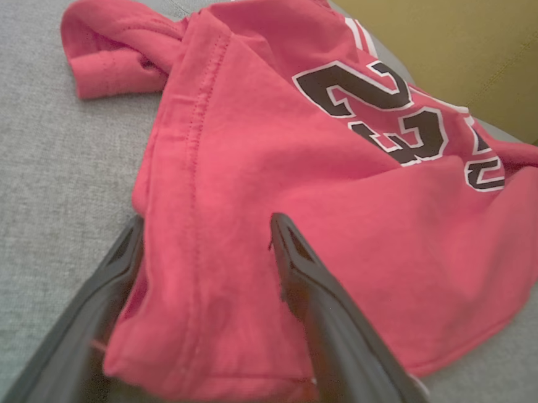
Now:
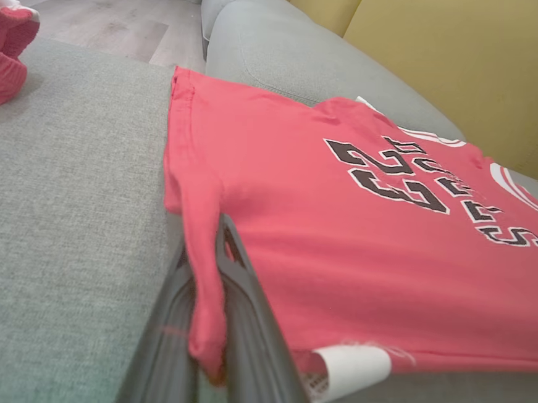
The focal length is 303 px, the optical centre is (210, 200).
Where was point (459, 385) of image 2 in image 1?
out of view
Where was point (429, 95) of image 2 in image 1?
[378, 32]
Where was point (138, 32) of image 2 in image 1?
out of view
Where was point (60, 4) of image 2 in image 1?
out of view
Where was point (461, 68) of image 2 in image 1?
[412, 0]
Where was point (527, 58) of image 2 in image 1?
out of view
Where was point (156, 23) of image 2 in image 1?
out of view
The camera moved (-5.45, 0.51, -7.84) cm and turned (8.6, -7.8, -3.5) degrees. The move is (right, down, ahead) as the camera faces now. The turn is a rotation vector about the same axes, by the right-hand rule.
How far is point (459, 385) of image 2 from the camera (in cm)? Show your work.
In image 1: out of view, so can't triangulate
Depth by eye: about 13.4 cm
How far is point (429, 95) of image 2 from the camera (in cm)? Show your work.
In image 1: (378, 32)
Lens distortion: too large to triangulate
Depth by eye: about 86.5 cm
